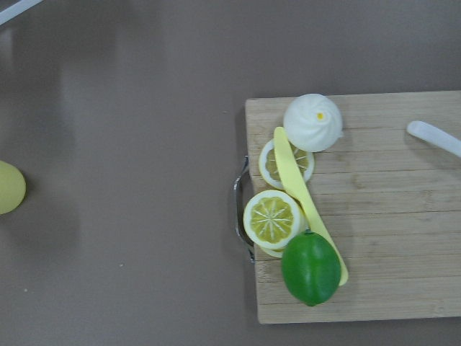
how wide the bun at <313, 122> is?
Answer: 56 mm.
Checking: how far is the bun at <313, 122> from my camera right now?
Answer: 315 mm.
